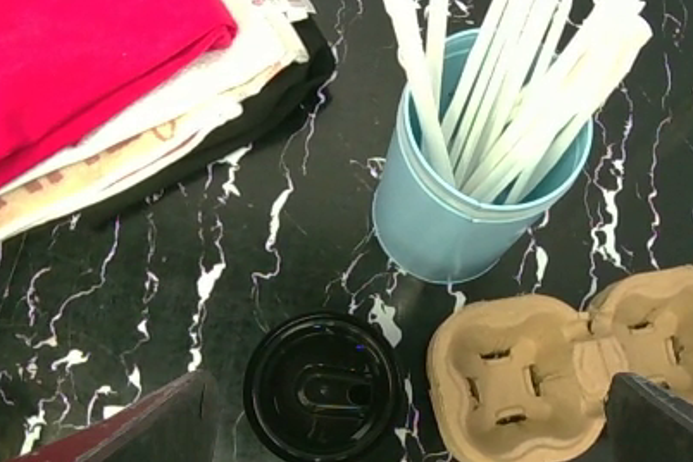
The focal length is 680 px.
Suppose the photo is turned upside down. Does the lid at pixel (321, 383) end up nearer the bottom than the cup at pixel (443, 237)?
no
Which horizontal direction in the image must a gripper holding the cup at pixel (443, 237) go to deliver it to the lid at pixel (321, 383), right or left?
left
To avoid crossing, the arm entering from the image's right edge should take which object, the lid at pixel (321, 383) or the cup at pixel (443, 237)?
the cup
